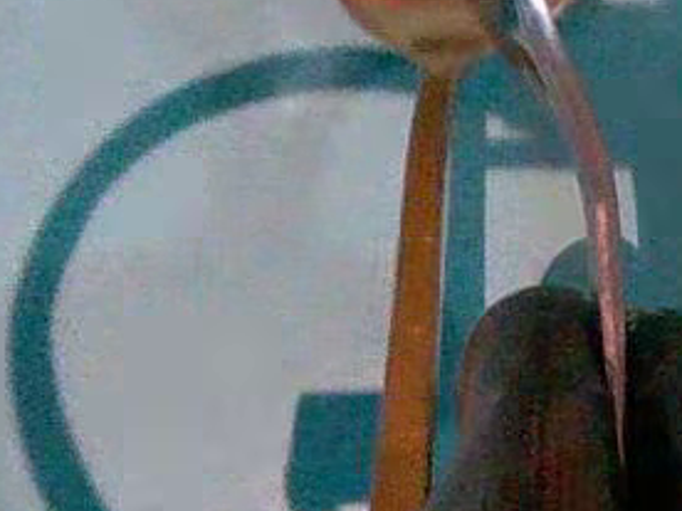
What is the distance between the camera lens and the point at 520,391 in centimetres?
7.5

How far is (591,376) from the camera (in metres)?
0.079

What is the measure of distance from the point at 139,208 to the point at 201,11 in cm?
2.7

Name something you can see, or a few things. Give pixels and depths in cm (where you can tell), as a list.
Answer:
- spoon (433, 55): 13.2 cm
- steel fork (532, 55)

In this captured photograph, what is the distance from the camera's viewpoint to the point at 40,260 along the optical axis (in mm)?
132

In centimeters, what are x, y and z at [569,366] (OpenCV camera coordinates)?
(1.8, 0.9, 7.8)

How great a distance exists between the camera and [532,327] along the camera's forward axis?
0.276 feet

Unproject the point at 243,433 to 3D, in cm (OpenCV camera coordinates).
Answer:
(-1.1, 2.1, 11.9)

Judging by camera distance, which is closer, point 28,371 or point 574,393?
point 574,393

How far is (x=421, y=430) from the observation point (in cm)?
11.3

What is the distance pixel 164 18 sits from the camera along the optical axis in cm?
13.7

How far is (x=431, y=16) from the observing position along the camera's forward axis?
0.129 metres

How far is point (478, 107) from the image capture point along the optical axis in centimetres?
13.2

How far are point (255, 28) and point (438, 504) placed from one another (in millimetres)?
81

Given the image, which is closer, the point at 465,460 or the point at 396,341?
the point at 465,460

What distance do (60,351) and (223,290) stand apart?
2.1cm

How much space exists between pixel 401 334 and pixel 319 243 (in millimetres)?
16
